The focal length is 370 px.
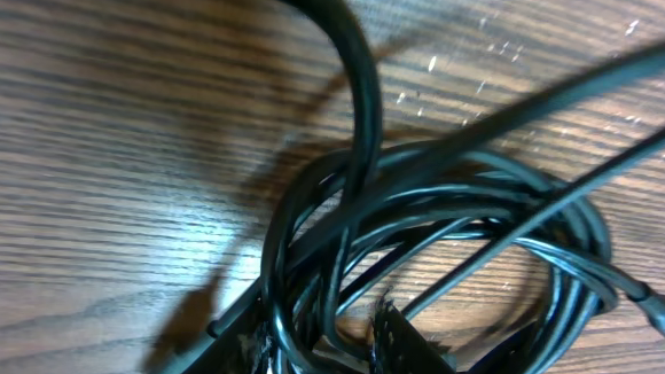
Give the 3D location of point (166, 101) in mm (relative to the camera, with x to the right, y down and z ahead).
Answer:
(-38, -20, 85)

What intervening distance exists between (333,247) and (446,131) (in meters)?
0.044

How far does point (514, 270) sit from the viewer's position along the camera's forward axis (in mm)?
134

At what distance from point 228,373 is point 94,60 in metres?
0.069

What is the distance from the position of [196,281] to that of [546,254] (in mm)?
108

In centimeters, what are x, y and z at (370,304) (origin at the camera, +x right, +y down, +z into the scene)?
(1.3, 4.1, 13.0)

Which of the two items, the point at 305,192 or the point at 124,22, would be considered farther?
the point at 305,192

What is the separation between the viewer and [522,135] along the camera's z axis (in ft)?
0.348

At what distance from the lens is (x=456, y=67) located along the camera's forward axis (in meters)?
0.093

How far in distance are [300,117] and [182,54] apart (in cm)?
3.0

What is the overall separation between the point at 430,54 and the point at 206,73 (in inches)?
2.07

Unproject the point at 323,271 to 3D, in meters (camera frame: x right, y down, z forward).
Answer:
(-0.002, 0.023, 0.101)

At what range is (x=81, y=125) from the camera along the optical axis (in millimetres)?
84

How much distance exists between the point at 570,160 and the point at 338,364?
0.097m

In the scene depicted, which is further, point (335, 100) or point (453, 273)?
point (453, 273)

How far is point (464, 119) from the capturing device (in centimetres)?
10.0

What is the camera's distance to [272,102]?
0.293 ft

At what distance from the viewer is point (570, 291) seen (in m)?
0.127

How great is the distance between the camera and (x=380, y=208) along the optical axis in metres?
0.101

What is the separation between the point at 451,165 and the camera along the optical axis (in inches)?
3.90

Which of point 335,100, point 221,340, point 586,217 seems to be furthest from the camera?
point 586,217

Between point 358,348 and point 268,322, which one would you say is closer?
point 268,322

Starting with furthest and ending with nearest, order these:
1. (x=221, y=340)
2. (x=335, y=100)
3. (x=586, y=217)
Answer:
(x=586, y=217) > (x=335, y=100) > (x=221, y=340)
